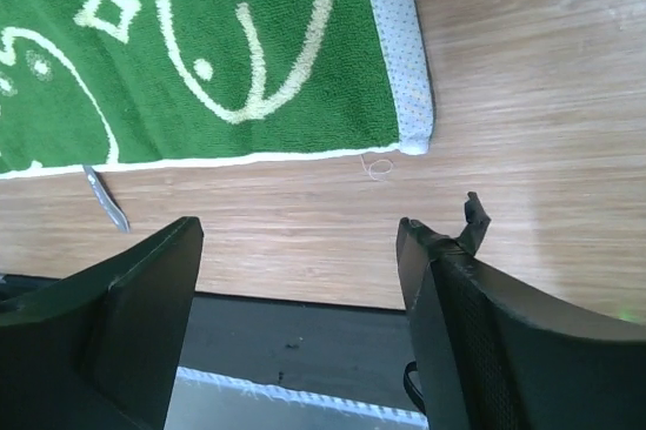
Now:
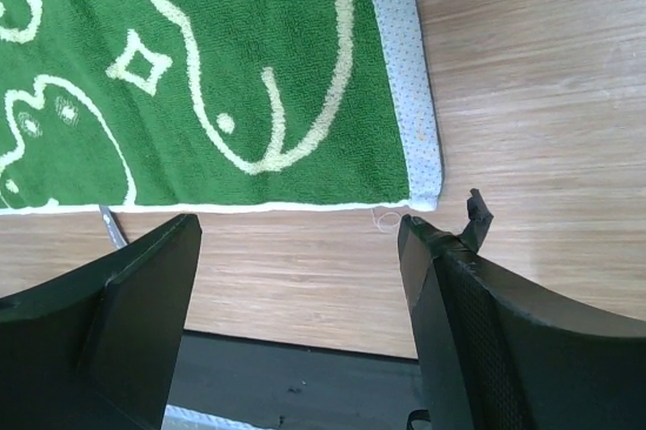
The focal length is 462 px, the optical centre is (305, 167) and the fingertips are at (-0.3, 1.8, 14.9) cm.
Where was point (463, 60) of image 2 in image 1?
out of view
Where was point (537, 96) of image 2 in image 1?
[535, 21]
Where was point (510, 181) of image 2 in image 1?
[506, 118]
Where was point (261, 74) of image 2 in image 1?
[236, 12]
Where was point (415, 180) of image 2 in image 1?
[405, 121]
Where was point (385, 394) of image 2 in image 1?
[382, 347]
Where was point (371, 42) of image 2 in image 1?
out of view
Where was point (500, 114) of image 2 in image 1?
[495, 43]
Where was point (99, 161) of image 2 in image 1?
[78, 118]
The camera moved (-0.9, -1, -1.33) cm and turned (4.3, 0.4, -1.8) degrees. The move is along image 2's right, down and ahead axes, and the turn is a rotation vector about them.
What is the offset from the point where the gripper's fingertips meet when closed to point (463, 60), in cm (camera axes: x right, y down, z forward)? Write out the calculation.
In image 1: out of view, so can't triangulate
Depth ~ 19.1 cm
Right of the camera = (x - centre x) * depth / focal length = (463 - 305) * 19.1 / 462 = 6.5 cm
Down from the camera = (y - centre y) * depth / focal length = (60 - 167) * 19.1 / 462 = -4.4 cm
Offset = (right, down, depth) - fingertips = (6.5, -4.4, 19.1) - (-0.3, 1.8, 14.9) = (6.8, -6.2, 4.2) cm
Between the fingers? no
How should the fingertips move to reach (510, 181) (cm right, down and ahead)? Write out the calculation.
In image 1: (506, 118)
Lens distortion: small
With the camera's turn undone = (506, 118) rotated by (-4.3, -0.4, 1.8) degrees = (502, 159)
Shift in y = 159 - 181 = -22 px
Pixels from centre = 159 - 167 = -8 px
Depth = (focal length * move down - pixels from centre * move ahead) / shift = (462 * (-1) - (-8) * (-1.33)) / (-22) = (-462 - 10.64) / (-22) = -472.64 / (-22) = 21.5 cm
Right of the camera = (x - centre x) * depth / focal length = (510 - 305) * 21.5 / 462 = 9.5 cm
Down from the camera = (y - centre y) * depth / focal length = (181 - 167) * 21.5 / 462 = 0.7 cm
Offset = (right, down, depth) - fingertips = (9.5, 0.7, 21.5) - (-0.3, 1.8, 14.9) = (9.8, -1.1, 6.6) cm
Between the fingers? no
